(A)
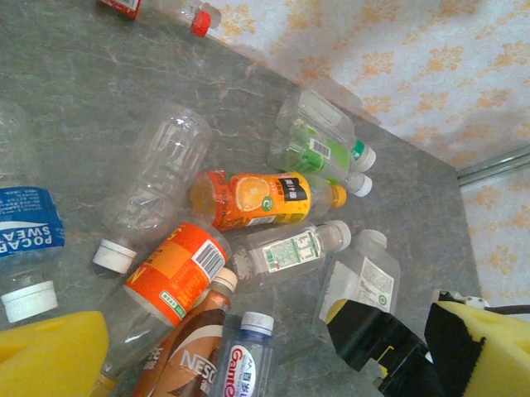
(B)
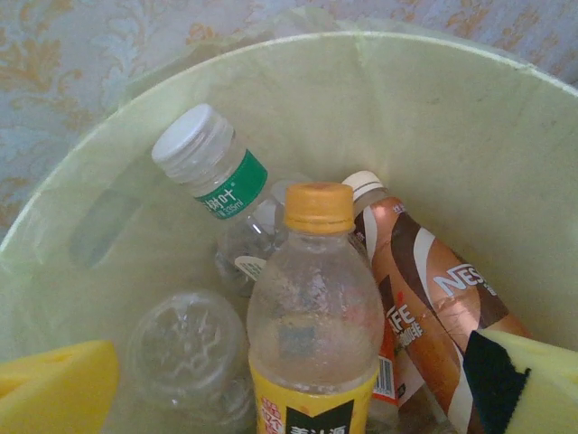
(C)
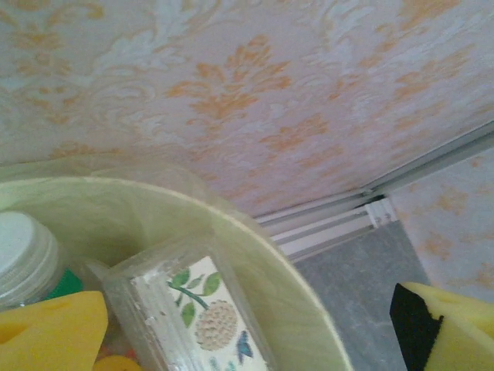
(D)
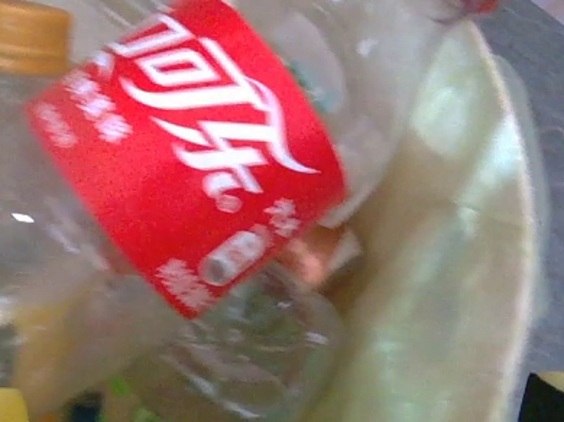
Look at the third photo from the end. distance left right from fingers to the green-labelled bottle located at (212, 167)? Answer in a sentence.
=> Compared with the fingertips, the green-labelled bottle located at (212, 167) sits off to the side by 38 millimeters to the left.
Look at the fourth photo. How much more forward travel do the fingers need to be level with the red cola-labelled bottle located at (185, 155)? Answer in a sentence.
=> The forward offset of the red cola-labelled bottle located at (185, 155) from the gripper's fingertips along the tool axis is 29 millimeters.
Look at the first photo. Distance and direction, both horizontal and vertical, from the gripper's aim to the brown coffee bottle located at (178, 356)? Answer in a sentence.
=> For the TCP to aim directly at the brown coffee bottle located at (178, 356), the required in-plane correction is 69 millimeters to the left and 154 millimeters down.
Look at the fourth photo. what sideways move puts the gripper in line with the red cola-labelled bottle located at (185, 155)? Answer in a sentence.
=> Compared with the fingertips, the red cola-labelled bottle located at (185, 155) sits off to the side by 16 millimeters to the left.
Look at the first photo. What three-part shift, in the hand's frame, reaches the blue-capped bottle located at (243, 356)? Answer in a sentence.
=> Along the gripper's own axes, the blue-capped bottle located at (243, 356) is offset from the fingertips by 19 millimeters to the left, 183 millimeters down and 132 millimeters forward.
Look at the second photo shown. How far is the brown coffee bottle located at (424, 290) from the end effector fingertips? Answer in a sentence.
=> The distance from the fingertips to the brown coffee bottle located at (424, 290) is 119 millimeters.
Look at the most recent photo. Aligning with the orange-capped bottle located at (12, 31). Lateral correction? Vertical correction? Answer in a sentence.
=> In the plane perpendicular to the gripper's axis, the tool must move to align with the orange-capped bottle located at (12, 31) by 72 millimeters to the left and 44 millimeters up.
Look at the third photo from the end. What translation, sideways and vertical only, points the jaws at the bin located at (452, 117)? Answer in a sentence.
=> The end effector points straight at the bin located at (452, 117) after shifting 82 millimeters to the right and 40 millimeters up.
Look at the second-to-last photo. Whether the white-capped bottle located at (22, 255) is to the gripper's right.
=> No
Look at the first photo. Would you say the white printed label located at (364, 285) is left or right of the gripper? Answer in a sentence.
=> To bring the tool in line with the white printed label located at (364, 285), nudge it right.
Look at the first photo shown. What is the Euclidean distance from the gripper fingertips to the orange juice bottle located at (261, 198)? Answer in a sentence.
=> The orange juice bottle located at (261, 198) lies roughly 252 millimeters from the fingertips.
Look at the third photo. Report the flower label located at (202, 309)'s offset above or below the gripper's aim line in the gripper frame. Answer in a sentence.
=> In the tool frame, the up-or-down offset from the tool line to the flower label located at (202, 309) is 45 millimeters down.
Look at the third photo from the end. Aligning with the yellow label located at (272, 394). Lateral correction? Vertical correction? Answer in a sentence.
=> Before approaching the yellow label located at (272, 394), the arm must first move 7 millimeters to the left and 64 millimeters down.
